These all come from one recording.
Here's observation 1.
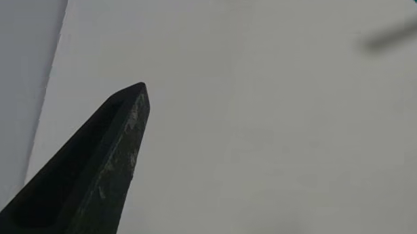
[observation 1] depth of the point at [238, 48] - 43 cm.
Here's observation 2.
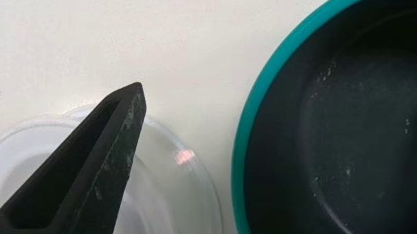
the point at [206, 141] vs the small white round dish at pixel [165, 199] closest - The small white round dish at pixel [165, 199].
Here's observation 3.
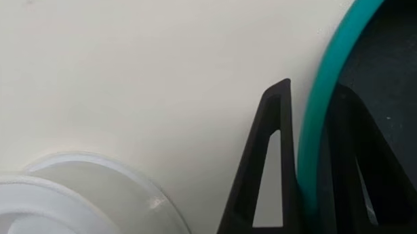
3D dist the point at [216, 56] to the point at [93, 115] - 6 cm.
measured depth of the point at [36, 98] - 20 cm.
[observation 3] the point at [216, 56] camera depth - 16 cm.
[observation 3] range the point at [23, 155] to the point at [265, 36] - 12 cm.
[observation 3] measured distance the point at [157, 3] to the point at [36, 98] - 7 cm.
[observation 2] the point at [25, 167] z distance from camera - 19 cm.
